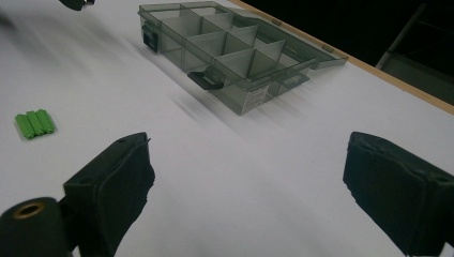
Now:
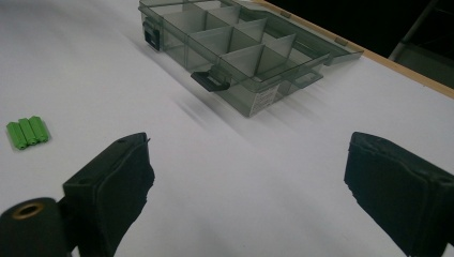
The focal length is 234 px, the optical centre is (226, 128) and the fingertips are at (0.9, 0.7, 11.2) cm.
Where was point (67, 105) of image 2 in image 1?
[71, 100]
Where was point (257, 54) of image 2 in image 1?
[249, 57]
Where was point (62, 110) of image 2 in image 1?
[66, 105]
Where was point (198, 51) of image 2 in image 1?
[195, 53]
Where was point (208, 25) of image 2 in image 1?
[203, 29]
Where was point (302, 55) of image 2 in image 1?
[290, 59]
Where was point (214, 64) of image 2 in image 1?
[209, 65]
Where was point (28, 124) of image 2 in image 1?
[35, 117]
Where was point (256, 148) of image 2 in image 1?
[247, 143]
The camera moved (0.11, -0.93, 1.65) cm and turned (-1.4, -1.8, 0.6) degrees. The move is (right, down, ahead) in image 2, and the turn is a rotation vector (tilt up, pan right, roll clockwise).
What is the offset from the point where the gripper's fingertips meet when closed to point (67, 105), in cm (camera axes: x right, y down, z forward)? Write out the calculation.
In image 1: (71, 100)
Lens distortion: small
With the camera's turn undone = (71, 100) rotated by (1.4, 1.8, -0.6) degrees = (81, 96)
Parallax in x = 81 - 67 = 14 px
Pixels from centre = 81 - 226 = -145 px
Depth = (focal length * move right - pixels from centre * move ahead) / parallax = (234 * 0.11 - (-145) * 1.65) / 14 = (25.74 - (-239.25)) / 14 = 264.99 / 14 = 18.9 cm
Right of the camera ≈ -13.0 cm
Down from the camera ≈ -1.9 cm
Offset = (right, down, depth) - fingertips = (-13.0, -1.9, 18.9) - (0.9, 0.7, 11.2) = (-13.9, -2.6, 7.7) cm
Between the fingers? no
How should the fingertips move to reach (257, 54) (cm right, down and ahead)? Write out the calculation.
In image 1: (249, 57)
Lens distortion: small
With the camera's turn undone = (249, 57) rotated by (1.4, 1.8, -0.6) degrees = (256, 50)
Parallax in y = 50 - 54 = -4 px, too small to triangulate
Depth ≈ 24.8 cm
Right of the camera = (x - centre x) * depth / focal length = (257 - 226) * 24.8 / 234 = 3.3 cm
Down from the camera = (y - centre y) * depth / focal length = (54 - 128) * 24.8 / 234 = -7.8 cm
Offset = (right, down, depth) - fingertips = (3.3, -7.8, 24.8) - (0.9, 0.7, 11.2) = (2.4, -8.5, 13.6) cm
Between the fingers? no
